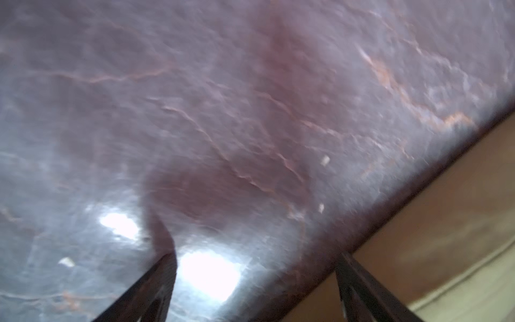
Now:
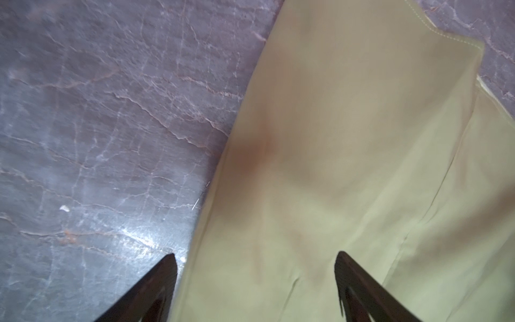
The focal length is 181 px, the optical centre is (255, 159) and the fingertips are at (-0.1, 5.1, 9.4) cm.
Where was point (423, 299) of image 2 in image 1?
out of view
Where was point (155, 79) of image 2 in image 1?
[223, 89]
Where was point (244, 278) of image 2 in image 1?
out of view
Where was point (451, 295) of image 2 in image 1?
out of view
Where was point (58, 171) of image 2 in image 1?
[62, 208]
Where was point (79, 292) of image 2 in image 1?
out of view
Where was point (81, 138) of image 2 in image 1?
[104, 163]
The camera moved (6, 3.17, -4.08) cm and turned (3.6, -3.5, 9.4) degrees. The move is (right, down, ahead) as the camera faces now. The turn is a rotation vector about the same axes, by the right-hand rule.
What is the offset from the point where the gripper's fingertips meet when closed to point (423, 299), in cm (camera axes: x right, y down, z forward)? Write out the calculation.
Match in image 1: out of view, so can't triangulate
Estimated depth ≈ 18.4 cm
Right of the camera ≈ 17.1 cm
Down from the camera ≈ 13.3 cm
Offset = (right, down, depth) − fingertips = (17.1, 13.3, 18.4) − (-0.1, 5.1, 9.4) = (17.2, 8.2, 9.0) cm
Would closing now pinch that exact spot? no
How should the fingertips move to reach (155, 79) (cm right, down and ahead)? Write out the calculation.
Match in image 1: (223, 89)
Lens distortion: small
With the camera's turn undone = (223, 89) rotated by (-3.6, 3.5, -9.4) degrees = (225, 107)
Parallax in x = 225 − 155 = 70 px
Pixels from centre = 225 − 255 = -30 px
Depth = (focal length × move right − pixels from centre × move ahead) / parallax = (181 × 6 − (-30) × (-4.08)) / 70 = (1086 − 122.4) / 70 = 963.6 / 70 = 13.8 cm
Right of the camera ≈ -7.6 cm
Down from the camera ≈ -5.7 cm
Offset = (right, down, depth) − fingertips = (-7.6, -5.7, 13.8) − (-0.1, 5.1, 9.4) = (-7.5, -10.8, 4.4) cm
Would closing now pinch that exact spot? no
